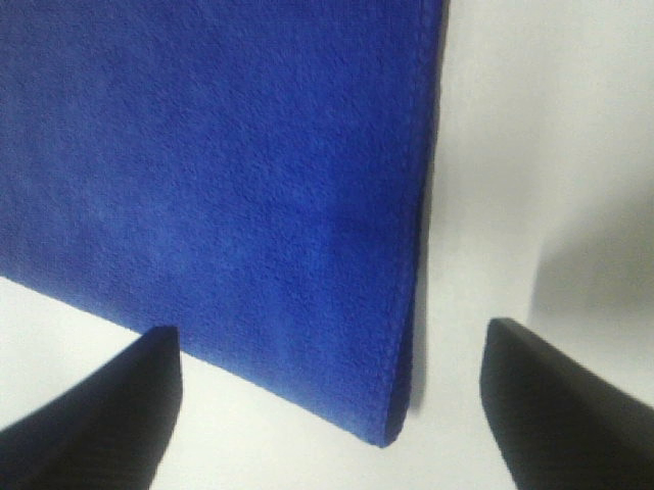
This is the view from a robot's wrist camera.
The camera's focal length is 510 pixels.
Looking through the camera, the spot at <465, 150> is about 137 mm away.
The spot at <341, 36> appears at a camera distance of 138 mm.
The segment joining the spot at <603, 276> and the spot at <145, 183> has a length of 155 mm.
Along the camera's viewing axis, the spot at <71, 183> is 216 mm out.
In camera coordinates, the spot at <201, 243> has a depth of 189 mm.
